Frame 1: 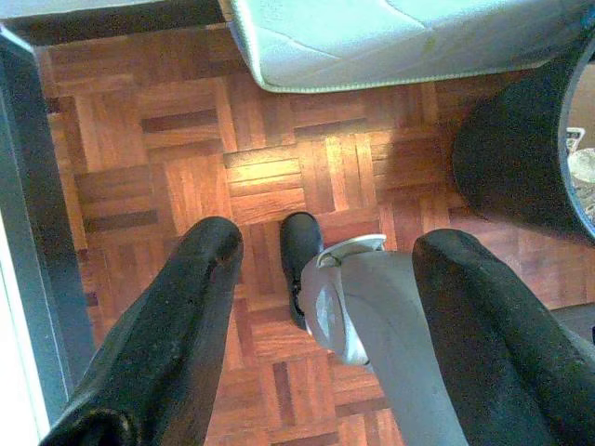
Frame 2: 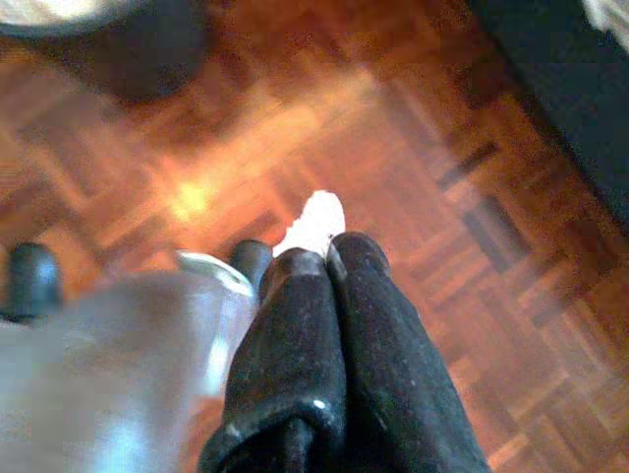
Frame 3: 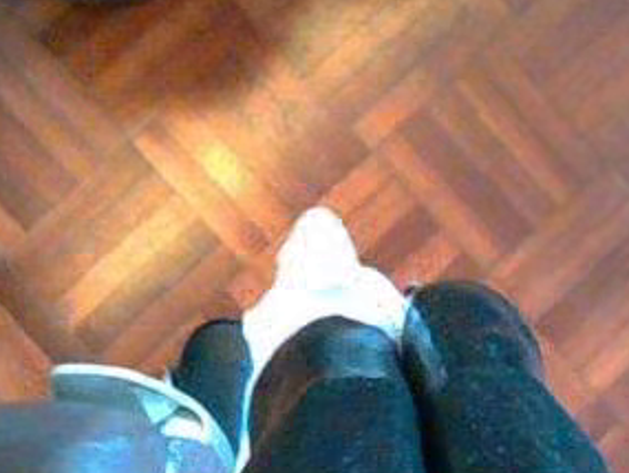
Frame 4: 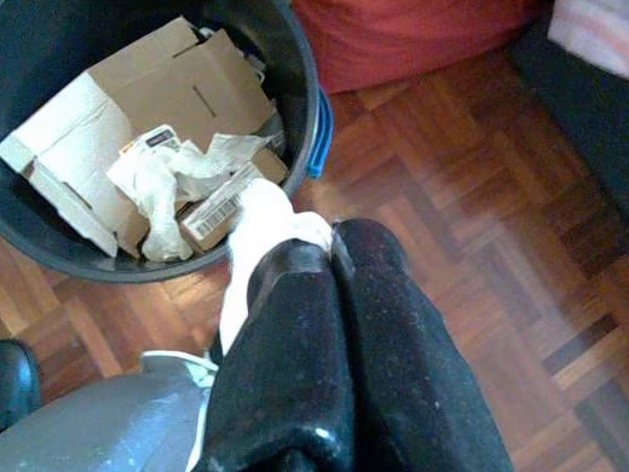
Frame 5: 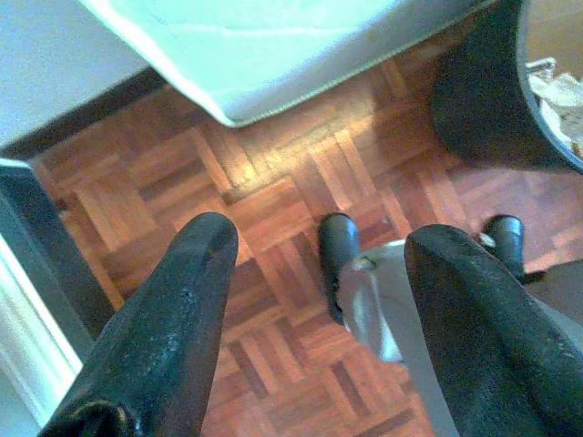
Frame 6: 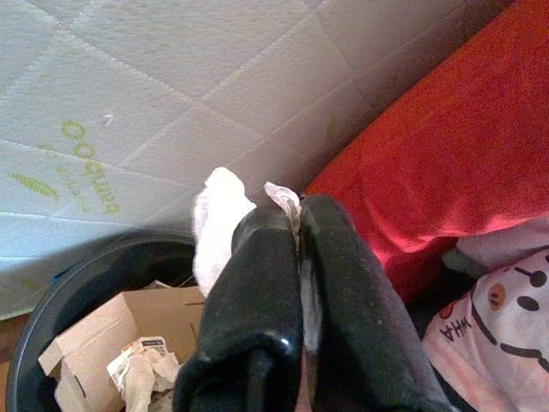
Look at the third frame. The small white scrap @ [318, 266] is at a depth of 4.5 in.
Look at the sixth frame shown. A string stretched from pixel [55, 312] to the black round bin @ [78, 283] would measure 1.6 in.
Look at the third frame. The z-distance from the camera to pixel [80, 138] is 26.1 in.
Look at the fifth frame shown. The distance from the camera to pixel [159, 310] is 2.4 in.
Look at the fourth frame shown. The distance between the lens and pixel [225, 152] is 20.6 in.
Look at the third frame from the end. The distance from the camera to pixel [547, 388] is 26.8 in.
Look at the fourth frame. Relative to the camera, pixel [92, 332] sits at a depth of 26.1 in.
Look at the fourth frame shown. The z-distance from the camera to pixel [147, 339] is 26.2 in.
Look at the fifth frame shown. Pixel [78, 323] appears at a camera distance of 22.6 in.
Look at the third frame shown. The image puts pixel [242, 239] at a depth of 25.9 in.
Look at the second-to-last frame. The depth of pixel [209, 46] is 10.6 in.
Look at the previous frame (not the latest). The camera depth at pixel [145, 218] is 25.6 in.
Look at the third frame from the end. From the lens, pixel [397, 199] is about 27.3 in away.
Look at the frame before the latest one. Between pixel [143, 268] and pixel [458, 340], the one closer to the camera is pixel [458, 340].
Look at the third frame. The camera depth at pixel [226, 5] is 26.2 in.
